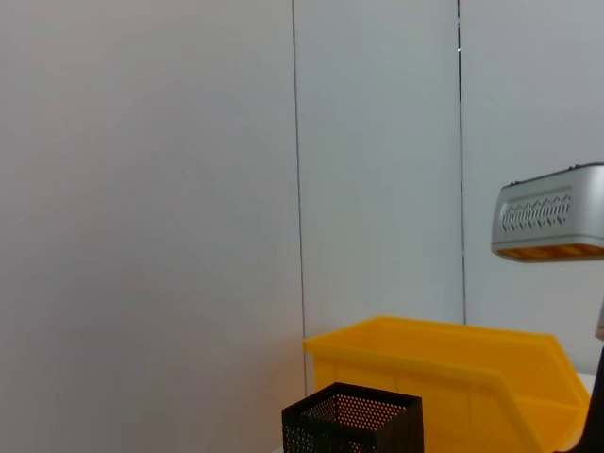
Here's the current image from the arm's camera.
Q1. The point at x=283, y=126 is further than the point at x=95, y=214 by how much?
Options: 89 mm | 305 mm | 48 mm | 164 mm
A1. 164 mm

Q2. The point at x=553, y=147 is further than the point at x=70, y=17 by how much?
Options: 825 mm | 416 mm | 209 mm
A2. 416 mm

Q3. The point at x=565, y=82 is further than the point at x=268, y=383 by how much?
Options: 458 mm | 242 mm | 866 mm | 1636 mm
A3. 242 mm

